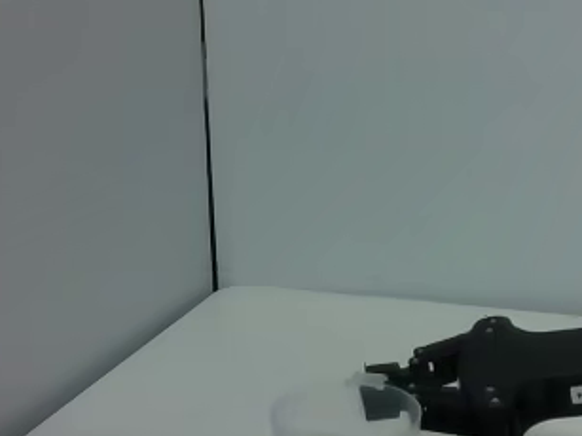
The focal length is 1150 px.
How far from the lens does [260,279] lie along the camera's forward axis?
3.100ft

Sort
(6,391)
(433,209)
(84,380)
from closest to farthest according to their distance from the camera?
(6,391) < (84,380) < (433,209)

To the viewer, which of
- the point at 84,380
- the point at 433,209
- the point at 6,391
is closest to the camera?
the point at 6,391

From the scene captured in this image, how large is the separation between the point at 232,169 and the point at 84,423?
0.28 m

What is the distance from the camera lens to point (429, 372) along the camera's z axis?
1.911 ft

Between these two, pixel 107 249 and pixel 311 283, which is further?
pixel 311 283

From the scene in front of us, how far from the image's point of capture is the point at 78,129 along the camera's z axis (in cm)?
73.3

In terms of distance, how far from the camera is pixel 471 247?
2.876ft

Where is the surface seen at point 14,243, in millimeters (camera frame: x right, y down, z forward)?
(-165, 15, 680)

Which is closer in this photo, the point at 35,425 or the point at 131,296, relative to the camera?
the point at 35,425

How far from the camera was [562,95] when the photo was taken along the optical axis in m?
0.82

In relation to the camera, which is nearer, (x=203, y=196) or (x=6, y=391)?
(x=6, y=391)

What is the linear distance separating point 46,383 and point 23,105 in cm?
18.0

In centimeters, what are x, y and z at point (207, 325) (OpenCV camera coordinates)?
(-6.3, 8.1, 86.9)

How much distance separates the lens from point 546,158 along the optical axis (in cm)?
83.7

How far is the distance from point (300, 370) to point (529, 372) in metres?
0.27

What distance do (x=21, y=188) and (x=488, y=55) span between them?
1.135 ft

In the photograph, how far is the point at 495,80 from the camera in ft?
2.73

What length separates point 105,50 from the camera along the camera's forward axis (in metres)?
0.76

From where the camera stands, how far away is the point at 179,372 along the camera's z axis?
0.78 meters

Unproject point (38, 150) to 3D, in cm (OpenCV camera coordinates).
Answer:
(-15.3, -4.1, 69.4)

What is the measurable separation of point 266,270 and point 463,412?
1.352 feet

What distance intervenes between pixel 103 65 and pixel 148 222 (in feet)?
0.43
